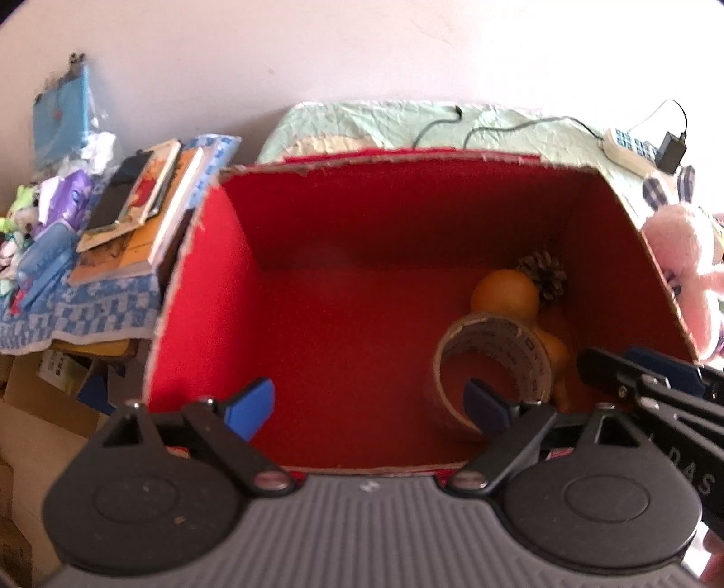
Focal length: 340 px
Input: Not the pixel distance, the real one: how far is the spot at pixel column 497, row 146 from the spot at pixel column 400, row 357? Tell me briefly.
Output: Estimated: 36.1 cm.
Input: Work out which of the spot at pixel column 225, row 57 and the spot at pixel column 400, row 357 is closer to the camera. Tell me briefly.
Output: Closer: the spot at pixel column 400, row 357
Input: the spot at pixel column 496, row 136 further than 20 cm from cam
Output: Yes.
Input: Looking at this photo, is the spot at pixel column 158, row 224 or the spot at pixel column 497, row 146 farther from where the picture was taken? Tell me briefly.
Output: The spot at pixel column 497, row 146 is the more distant one.
